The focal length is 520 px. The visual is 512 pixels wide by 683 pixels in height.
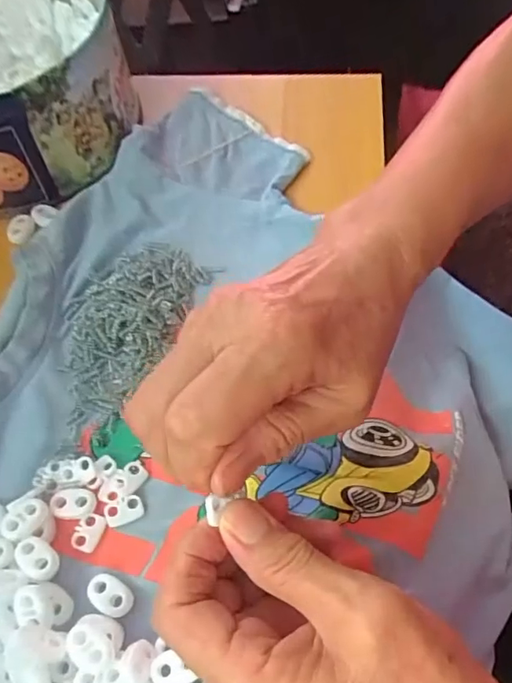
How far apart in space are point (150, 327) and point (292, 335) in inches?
5.93

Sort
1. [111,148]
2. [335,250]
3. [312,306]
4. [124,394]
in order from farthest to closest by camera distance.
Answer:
[111,148] → [124,394] → [335,250] → [312,306]

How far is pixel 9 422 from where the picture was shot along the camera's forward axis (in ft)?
0.90

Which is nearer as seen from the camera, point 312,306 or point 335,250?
point 312,306

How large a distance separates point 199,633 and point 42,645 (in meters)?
0.09

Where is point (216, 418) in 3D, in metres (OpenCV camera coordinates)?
(-0.012, 0.027, 0.166)

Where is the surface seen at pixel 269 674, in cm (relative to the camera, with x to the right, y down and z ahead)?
(0.4, 10.4, 14.4)

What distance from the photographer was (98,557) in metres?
0.24

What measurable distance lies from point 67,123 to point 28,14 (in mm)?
130

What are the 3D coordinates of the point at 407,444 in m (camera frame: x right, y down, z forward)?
(0.080, 0.055, 0.262)

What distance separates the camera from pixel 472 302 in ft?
1.12

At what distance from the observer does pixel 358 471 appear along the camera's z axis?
0.818 feet

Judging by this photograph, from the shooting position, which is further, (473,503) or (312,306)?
(473,503)

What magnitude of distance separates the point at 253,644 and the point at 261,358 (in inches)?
3.69

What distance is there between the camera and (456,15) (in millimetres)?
789

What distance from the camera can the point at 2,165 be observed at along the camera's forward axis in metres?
0.36

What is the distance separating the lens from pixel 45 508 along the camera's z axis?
244 millimetres

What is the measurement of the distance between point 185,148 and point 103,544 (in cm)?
28.5

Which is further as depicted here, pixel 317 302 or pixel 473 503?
pixel 473 503

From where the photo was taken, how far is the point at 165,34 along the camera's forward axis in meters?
1.11

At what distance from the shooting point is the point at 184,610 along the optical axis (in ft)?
0.52

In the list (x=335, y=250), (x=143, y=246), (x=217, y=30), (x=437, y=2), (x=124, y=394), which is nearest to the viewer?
(x=335, y=250)
